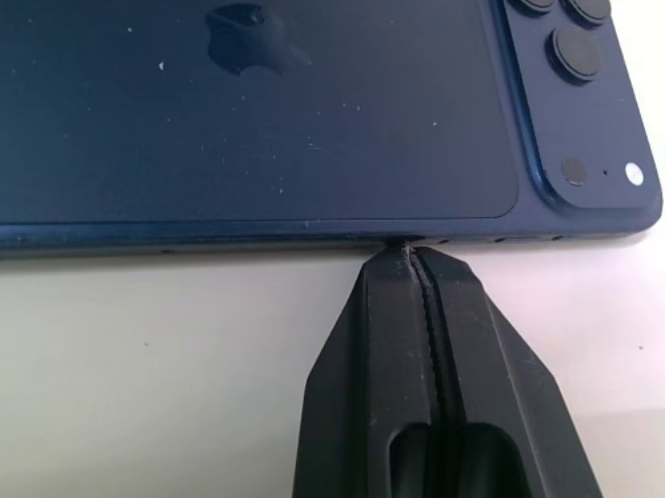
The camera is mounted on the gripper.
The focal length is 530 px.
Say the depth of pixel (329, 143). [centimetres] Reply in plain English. Its depth is about 9.3 cm.
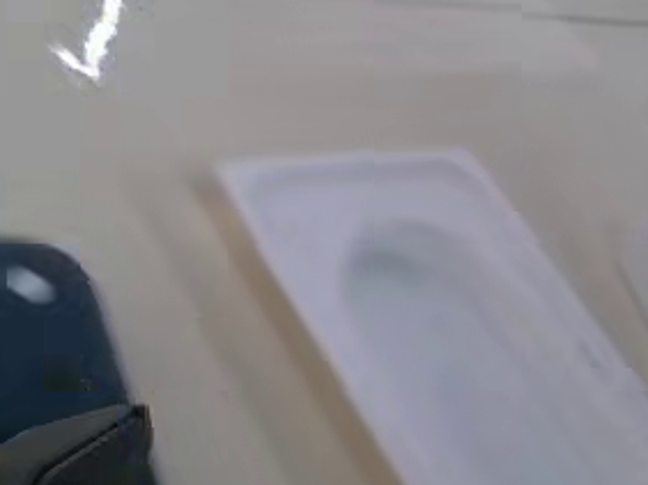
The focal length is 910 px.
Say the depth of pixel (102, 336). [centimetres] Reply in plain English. Its depth is about 15.9 cm.
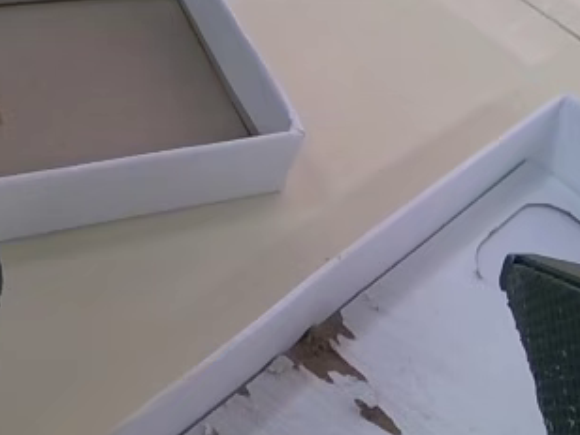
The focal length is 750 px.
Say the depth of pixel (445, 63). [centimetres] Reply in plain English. Its depth is about 25.8 cm.
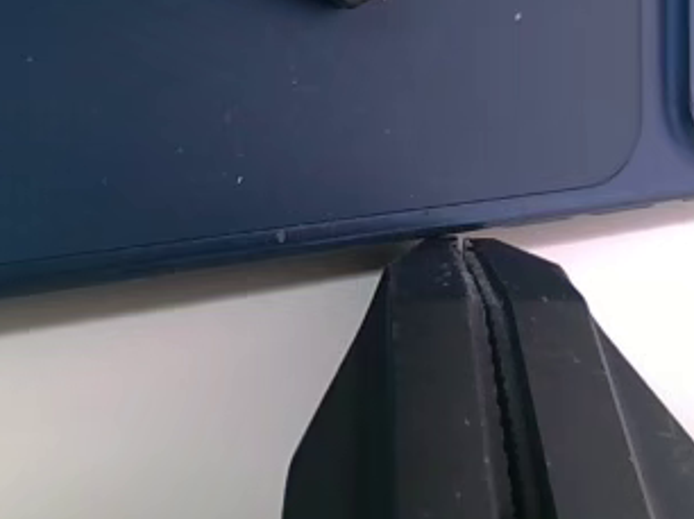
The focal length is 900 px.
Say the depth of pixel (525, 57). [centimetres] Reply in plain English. Its depth is about 9.9 cm.
